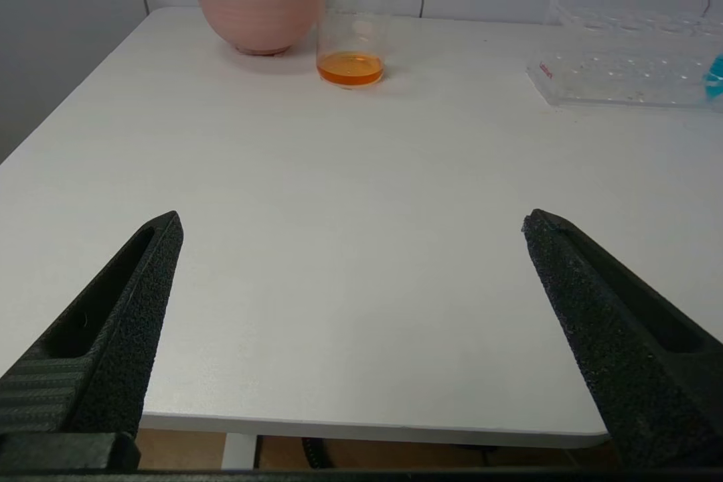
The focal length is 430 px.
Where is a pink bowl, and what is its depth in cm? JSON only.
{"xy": [261, 25], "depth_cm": 46.2}
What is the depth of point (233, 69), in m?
0.479
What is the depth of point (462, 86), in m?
0.459
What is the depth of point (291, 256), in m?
0.284
